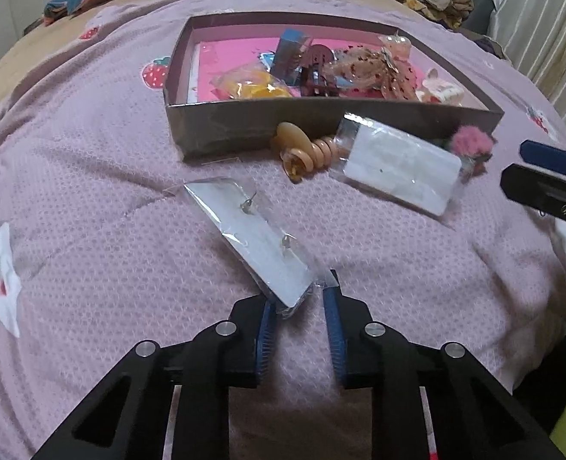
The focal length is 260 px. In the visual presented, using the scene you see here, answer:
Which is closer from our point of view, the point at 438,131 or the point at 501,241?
the point at 501,241

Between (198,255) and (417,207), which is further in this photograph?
(417,207)

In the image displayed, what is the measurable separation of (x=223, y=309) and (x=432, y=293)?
107mm

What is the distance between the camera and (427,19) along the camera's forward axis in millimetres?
1116

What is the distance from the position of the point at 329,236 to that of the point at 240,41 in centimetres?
27.5

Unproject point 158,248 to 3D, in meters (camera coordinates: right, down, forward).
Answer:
(-0.064, 0.010, 0.125)

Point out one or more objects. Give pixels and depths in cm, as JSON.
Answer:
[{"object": "earring card", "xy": [252, 242], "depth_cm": 10.4}, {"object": "purple blanket", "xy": [84, 221], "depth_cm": 12.3}]

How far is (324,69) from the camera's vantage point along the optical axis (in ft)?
0.630

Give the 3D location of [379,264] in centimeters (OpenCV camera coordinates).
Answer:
(5.0, 1.8, 13.0)

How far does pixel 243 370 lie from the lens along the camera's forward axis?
0.066 metres

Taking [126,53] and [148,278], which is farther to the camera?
[126,53]

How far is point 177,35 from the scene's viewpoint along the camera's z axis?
26.5 centimetres

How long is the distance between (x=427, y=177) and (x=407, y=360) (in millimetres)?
117

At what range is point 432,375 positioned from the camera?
6.1cm

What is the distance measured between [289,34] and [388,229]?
0.175 m

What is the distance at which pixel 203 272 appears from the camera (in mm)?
121

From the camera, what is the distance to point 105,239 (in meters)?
0.122

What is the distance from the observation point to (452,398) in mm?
48
